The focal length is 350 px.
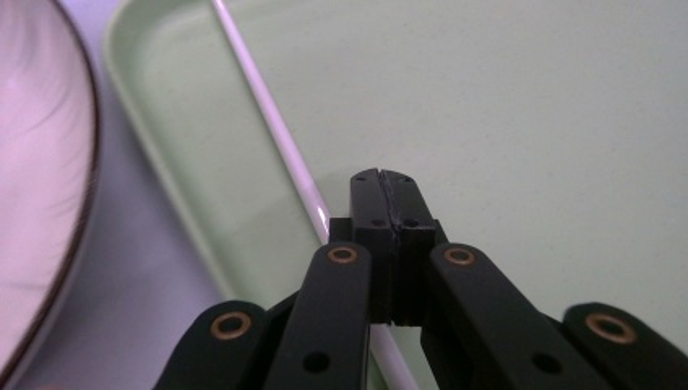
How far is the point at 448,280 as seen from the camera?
6.5 centimetres

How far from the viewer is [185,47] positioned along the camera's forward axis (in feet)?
0.416

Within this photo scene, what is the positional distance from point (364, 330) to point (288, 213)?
0.062 metres

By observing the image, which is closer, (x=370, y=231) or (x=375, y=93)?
(x=370, y=231)

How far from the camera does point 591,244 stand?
12.1 cm

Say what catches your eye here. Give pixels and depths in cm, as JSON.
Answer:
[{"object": "white chopstick", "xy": [275, 122], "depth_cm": 12.0}]

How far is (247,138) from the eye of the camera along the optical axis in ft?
0.385

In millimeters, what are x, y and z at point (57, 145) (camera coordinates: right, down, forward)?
(-80, -14, 97)

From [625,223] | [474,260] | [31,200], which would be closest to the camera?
[474,260]

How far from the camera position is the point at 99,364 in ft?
0.299

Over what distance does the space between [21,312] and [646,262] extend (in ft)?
0.608

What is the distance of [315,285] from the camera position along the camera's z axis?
6.4 cm

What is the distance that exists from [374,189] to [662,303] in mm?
109

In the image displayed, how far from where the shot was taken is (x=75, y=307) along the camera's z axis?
95 mm

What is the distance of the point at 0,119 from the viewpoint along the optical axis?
0.103 metres

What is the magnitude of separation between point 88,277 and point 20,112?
0.173 feet

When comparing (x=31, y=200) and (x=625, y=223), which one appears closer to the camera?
(x=31, y=200)

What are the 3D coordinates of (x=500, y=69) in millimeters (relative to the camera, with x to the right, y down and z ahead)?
(65, -52, 145)
